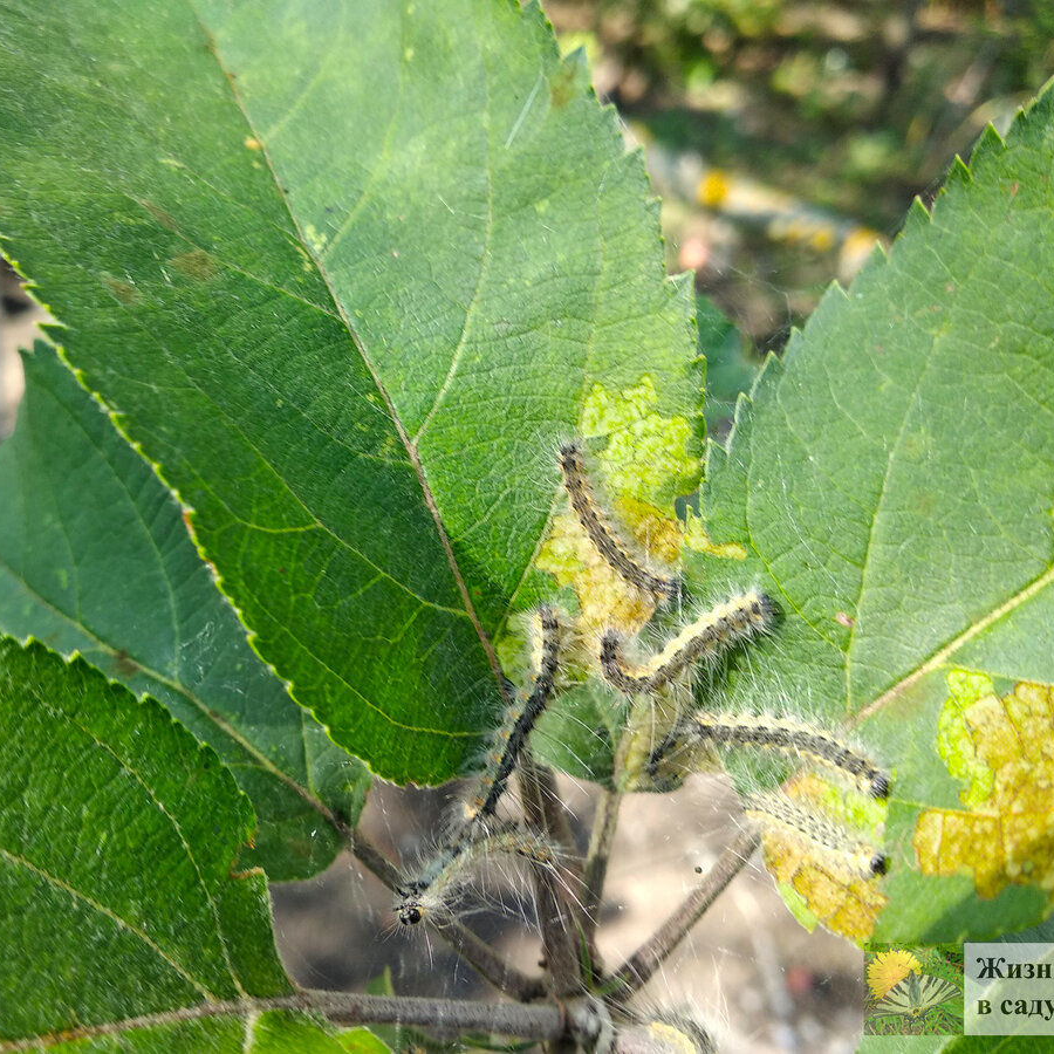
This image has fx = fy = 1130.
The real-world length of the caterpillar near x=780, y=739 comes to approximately 18 mm.
